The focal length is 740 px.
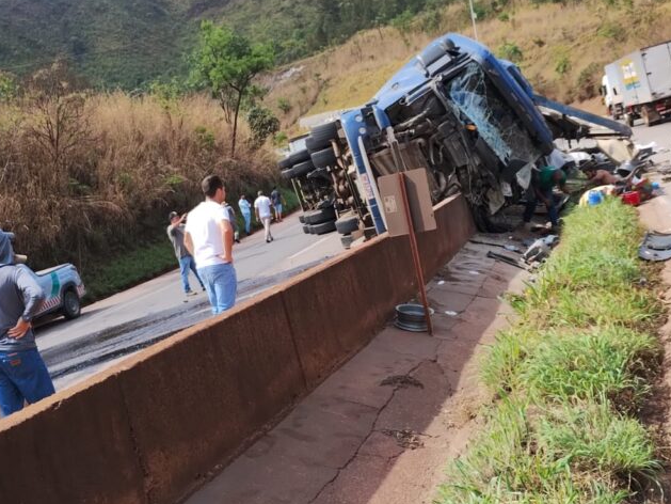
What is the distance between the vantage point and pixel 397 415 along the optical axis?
19.3 ft

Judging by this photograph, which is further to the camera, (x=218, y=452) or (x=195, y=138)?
(x=195, y=138)

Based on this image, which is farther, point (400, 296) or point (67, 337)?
point (67, 337)

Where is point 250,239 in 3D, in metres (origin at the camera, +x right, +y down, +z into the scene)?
(-3.31, -0.49, 29.07)

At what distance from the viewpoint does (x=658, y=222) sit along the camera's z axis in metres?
10.6

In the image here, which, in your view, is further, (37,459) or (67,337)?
(67,337)

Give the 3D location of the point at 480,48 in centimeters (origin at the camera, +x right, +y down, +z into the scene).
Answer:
(251, -351, 1256)

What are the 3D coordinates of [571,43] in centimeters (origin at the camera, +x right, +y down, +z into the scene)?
(1754, -1552, 5369)

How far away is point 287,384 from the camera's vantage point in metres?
5.74

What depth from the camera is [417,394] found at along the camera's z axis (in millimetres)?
6300

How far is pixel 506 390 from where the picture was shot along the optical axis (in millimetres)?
5551

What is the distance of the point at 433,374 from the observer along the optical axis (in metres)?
6.80

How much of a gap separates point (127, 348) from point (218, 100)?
29.6 m

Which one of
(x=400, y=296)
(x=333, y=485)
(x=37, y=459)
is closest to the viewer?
(x=37, y=459)

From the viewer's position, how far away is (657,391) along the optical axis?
4.94 meters

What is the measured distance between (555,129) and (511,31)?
5004 centimetres

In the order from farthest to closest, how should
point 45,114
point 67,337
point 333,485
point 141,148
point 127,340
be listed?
point 141,148 → point 45,114 → point 67,337 → point 127,340 → point 333,485

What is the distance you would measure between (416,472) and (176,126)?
27.9 metres

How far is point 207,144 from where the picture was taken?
32.6 m

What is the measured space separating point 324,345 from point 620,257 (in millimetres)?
3463

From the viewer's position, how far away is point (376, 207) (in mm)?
10900

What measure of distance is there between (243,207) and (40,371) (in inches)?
1006

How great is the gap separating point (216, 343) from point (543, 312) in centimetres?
329
